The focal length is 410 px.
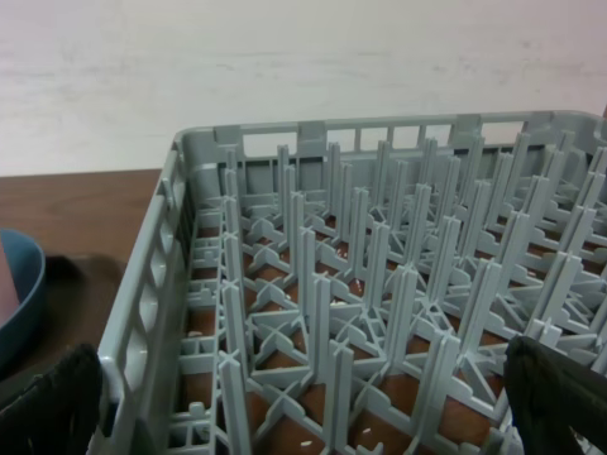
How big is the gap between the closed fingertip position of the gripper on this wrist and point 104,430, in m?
0.126

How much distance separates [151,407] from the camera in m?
0.215

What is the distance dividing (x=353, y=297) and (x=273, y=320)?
6.7 cm

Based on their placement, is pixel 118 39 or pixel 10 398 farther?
pixel 118 39

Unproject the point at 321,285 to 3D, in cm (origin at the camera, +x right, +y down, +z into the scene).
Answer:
(1.0, 3.3, 23.9)

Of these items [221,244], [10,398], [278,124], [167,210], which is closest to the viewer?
[10,398]

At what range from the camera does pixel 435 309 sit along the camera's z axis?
326 millimetres

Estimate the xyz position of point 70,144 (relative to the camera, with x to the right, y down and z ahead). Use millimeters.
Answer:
(-328, -116, 564)

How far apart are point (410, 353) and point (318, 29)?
0.420 metres

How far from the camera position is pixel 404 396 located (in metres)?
0.272

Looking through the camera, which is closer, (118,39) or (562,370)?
(562,370)

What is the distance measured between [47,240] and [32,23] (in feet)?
0.892

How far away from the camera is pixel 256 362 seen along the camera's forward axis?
281 mm

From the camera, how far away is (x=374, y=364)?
0.922 feet

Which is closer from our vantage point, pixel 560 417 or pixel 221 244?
pixel 560 417

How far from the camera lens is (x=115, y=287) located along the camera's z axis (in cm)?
36.6

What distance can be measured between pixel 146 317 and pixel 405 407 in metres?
0.173

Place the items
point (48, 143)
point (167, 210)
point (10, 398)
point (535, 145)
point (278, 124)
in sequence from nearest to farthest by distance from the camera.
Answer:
point (10, 398)
point (167, 210)
point (278, 124)
point (535, 145)
point (48, 143)

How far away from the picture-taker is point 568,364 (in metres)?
0.079

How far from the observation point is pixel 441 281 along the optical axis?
324 mm

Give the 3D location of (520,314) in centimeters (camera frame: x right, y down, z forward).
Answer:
(16.9, 6.8, 32.3)

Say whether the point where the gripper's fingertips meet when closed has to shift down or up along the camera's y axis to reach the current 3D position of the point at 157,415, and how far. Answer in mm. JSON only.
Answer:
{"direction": "down", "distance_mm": 68}

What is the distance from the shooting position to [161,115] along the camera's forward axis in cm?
55.9

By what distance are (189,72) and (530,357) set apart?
0.542 meters

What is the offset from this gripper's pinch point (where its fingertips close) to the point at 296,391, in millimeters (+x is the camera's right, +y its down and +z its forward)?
(-2, 70, 166)

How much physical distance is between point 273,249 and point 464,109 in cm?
39.3

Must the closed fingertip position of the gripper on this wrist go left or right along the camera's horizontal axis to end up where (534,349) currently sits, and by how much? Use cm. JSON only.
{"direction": "right", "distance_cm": 5.1}
